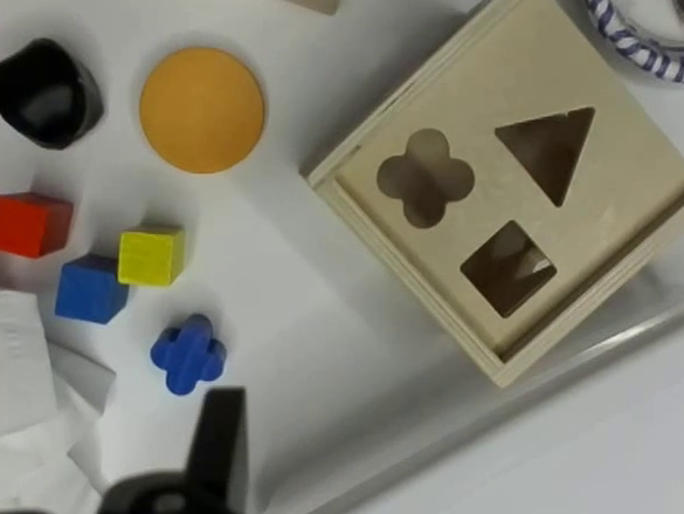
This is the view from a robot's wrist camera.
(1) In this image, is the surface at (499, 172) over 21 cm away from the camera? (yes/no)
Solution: yes
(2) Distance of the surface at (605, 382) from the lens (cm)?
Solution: Approximately 44.3 cm.
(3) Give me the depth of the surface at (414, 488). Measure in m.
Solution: That's 0.437 m.
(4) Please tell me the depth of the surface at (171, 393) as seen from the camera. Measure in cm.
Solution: Approximately 54.1 cm.
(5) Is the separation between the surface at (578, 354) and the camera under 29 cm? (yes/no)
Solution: no
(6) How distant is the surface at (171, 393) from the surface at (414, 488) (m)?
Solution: 0.183 m
